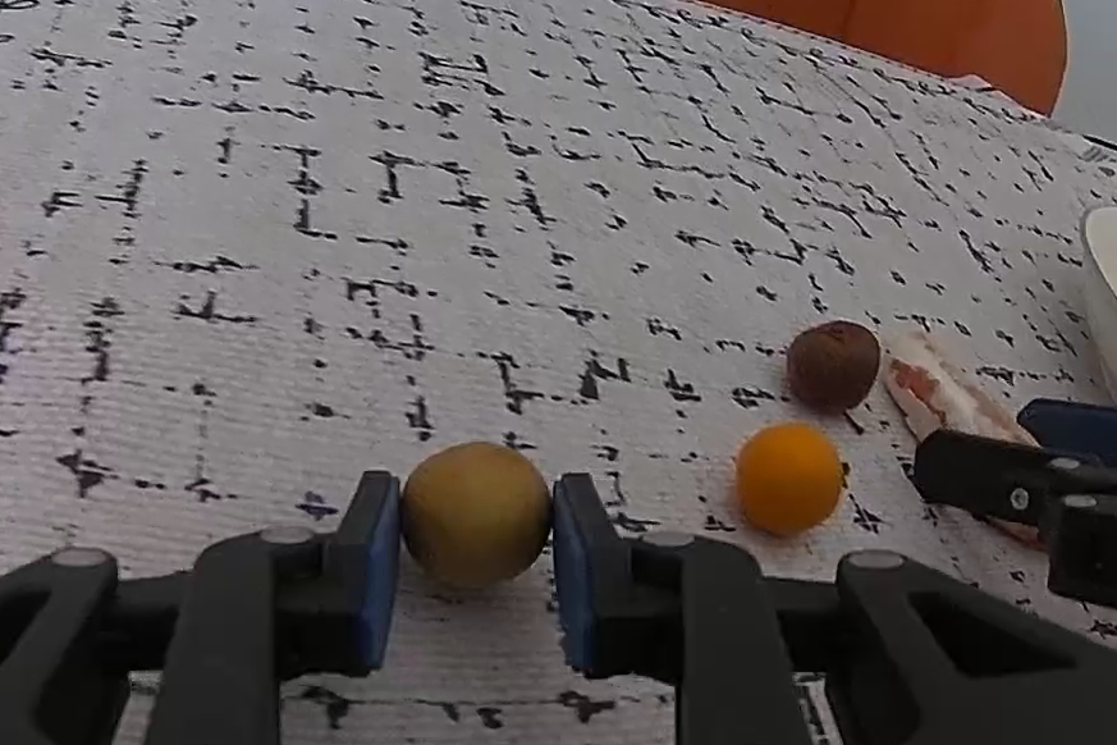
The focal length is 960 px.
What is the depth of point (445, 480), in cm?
14.5
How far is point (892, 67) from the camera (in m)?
0.523
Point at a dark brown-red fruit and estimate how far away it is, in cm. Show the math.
Position in the image: (834, 361)
Edges: (834, 323), (834, 414)
Apparent size = 414 - 323 = 91 px
True size ≈ 2.4 cm
Depth = focal length × true size / apparent size = 960 × 2.4 / 91 = 25.3 cm
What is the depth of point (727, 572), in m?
0.095
